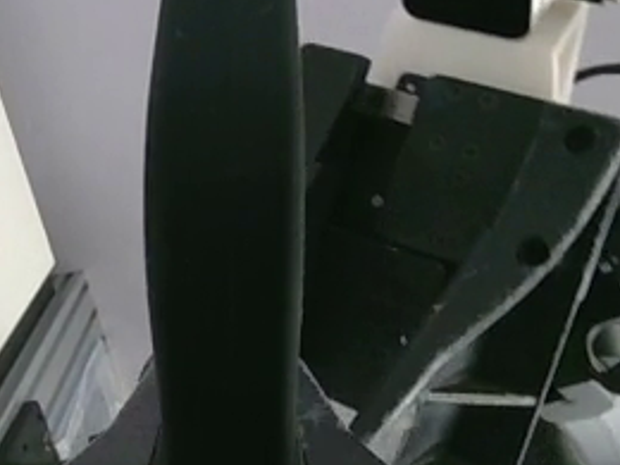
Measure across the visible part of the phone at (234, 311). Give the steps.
Real size ≈ 1.2 cm
Edges: (151, 311), (299, 311)
Size in pixels = 299 - 151 = 148 px
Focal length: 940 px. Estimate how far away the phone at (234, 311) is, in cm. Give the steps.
Depth = focal length * real size / size in pixels = 940 * 1.2 / 148 = 7.6 cm
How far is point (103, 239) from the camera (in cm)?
89.9
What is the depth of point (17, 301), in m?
0.755
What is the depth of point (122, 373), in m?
0.963
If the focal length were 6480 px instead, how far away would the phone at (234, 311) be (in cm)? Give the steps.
Depth = focal length * real size / size in pixels = 6480 * 1.2 / 148 = 52.5 cm
